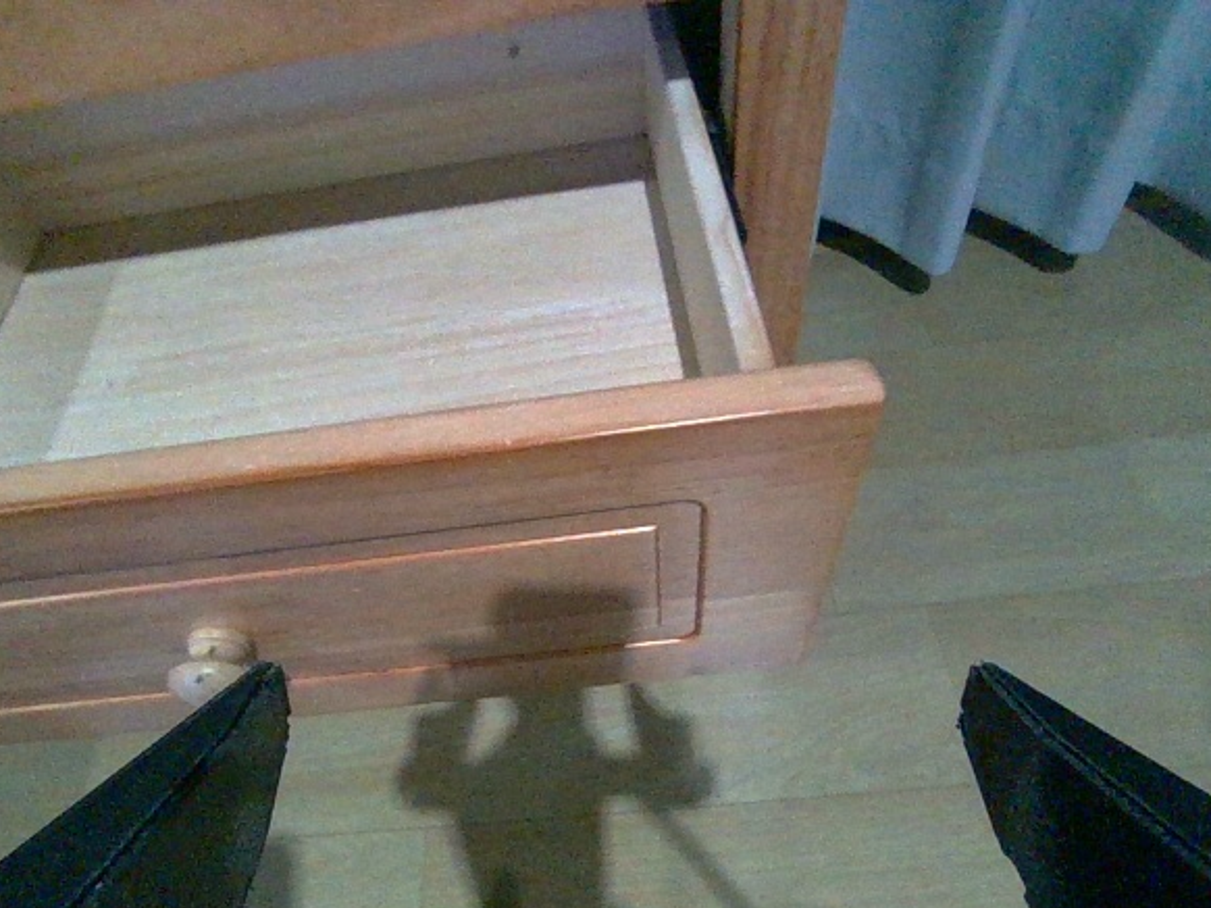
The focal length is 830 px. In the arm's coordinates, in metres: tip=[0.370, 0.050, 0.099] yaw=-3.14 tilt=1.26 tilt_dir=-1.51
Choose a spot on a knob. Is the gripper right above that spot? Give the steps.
Knob: pixel (221, 654)
Spot straight below the gripper: below the image
Error right in the image ~ -0.134 m
Error up in the image ~ 0.087 m
Image right, in the arm's axes = (cos(yaw), sin(yaw)) = (cos(-3.14), sin(-3.14)) = (-1.000, -0.002)
Image up, in the arm's axes = (-sin(yaw), cos(yaw)) = (0.002, -1.000)
Move = error right * image right + error up * image up = -0.134 * (-1.000, -0.002) + 0.087 * (0.002, -1.000) = (0.134, -0.087) m
Target = tip + move = (0.370, 0.050) + (0.134, -0.087) = (0.504, -0.037) m
Length of the move = sqrt(0.134**2 + (-0.087)**2) = 0.160 m
Lined up (within 0.02 m)? 0.160 >= 0.02, so no
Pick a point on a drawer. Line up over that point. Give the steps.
Drawer: pixel (350, 359)
Spot straight below the gripper: below the image
Error right in the image ~ -0.126 m
Error up in the image ~ 0.250 m
Image right, in the arm's axes = (cos(yaw), sin(yaw)) = (cos(-3.14), sin(-3.14)) = (-1.000, -0.002)
Image up, in the arm's axes = (-sin(yaw), cos(yaw)) = (0.002, -1.000)
Move = error right * image right + error up * image up = -0.126 * (-1.000, -0.002) + 0.250 * (0.002, -1.000) = (0.127, -0.250) m
Target = tip + move = (0.370, 0.050) + (0.127, -0.250) = (0.497, -0.200) m
Length of the move = sqrt(0.127**2 + (-0.250)**2) = 0.280 m
Already lined up (within 0.02 m)? 0.280 >= 0.02, so no
